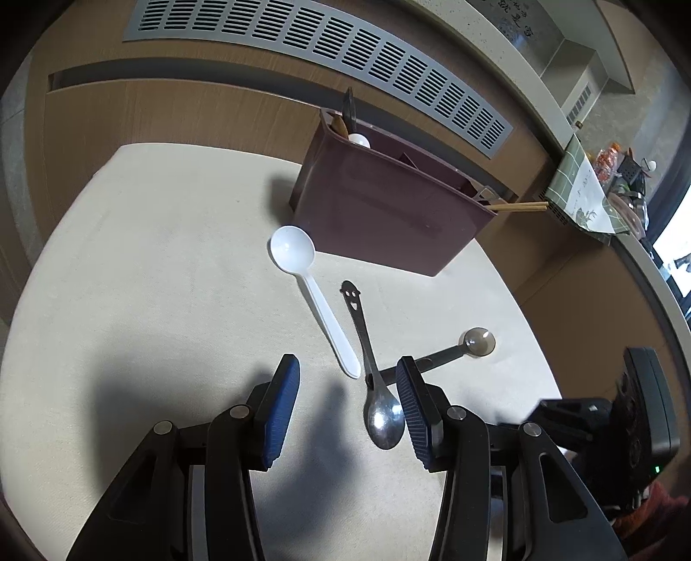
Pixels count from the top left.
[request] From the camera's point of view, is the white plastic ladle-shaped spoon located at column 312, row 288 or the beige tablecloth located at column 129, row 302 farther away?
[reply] the white plastic ladle-shaped spoon
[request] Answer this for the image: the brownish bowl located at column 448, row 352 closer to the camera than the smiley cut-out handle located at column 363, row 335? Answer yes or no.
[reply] no
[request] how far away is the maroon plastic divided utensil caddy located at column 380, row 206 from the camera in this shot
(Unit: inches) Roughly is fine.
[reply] 8 inches
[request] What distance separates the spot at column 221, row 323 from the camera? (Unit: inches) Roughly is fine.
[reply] 6 inches
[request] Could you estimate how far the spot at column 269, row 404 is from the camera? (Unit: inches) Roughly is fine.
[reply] 3 inches
